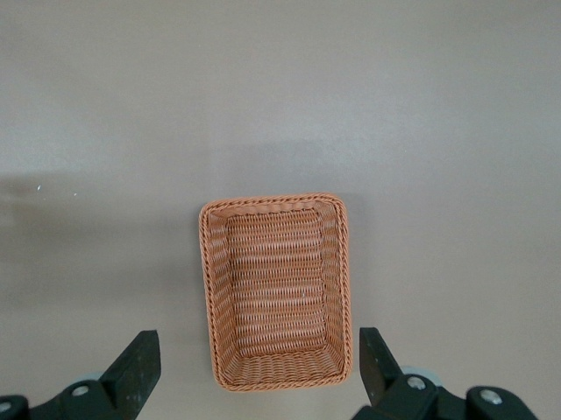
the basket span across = 24 centimeters
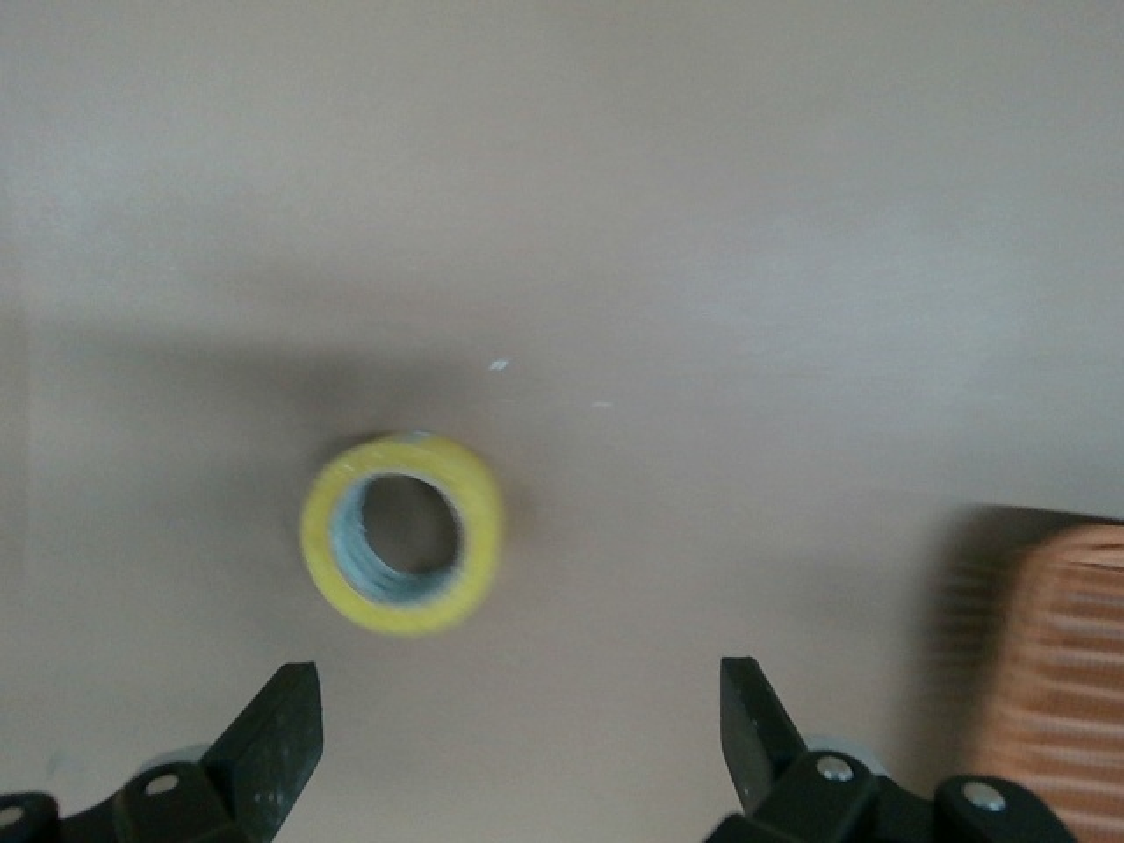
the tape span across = 11 centimeters
